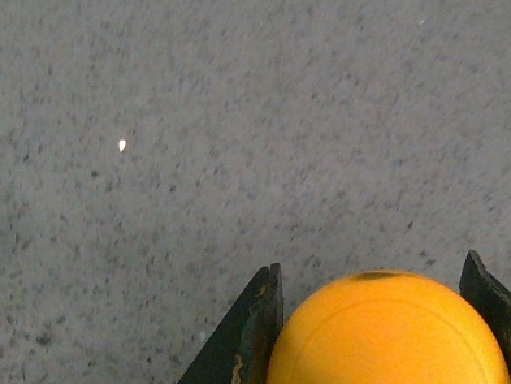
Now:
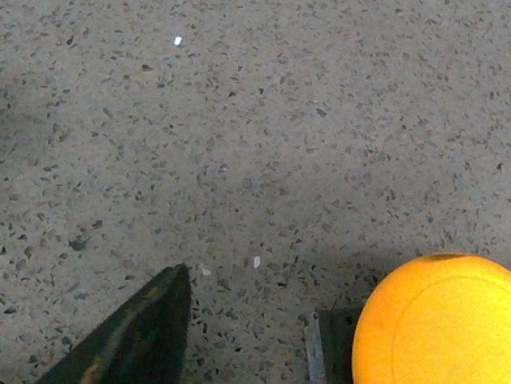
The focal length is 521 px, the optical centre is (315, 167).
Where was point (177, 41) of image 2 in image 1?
[121, 146]
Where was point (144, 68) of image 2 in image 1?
[94, 174]
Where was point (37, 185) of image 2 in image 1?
[4, 291]
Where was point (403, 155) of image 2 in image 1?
[325, 225]
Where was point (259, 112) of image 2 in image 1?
[197, 202]
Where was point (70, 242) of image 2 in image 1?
[38, 339]
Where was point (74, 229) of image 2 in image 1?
[40, 327]
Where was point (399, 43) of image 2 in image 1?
[316, 126]
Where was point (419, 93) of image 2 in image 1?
[336, 167]
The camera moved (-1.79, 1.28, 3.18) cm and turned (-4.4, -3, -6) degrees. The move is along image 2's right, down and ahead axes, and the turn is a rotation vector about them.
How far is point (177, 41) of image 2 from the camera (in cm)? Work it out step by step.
In image 1: (121, 146)
Lens distortion: small
Without the rotation = (121, 146) rotated by (4.4, 3, 6) degrees = (155, 88)
Parallax in y = 88 - 41 = 47 px
Pixels from centre = 88 - 167 = -79 px
Depth = (focal length * move down - pixels from centre * move ahead) / parallax = (521 * 1.28 - (-79) * 3.18) / 47 = (666.88 - (-251.22)) / 47 = 918.1 / 47 = 19.5 cm
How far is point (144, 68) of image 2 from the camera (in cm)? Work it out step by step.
In image 1: (94, 174)
Lens distortion: small
Without the rotation = (94, 174) rotated by (4.4, 3, 6) degrees = (127, 113)
Parallax in y = 113 - 68 = 45 px
Pixels from centre = 113 - 167 = -54 px
Depth = (focal length * move down - pixels from centre * move ahead) / parallax = (521 * 1.28 - (-54) * 3.18) / 45 = (666.88 - (-171.72)) / 45 = 838.6 / 45 = 18.6 cm
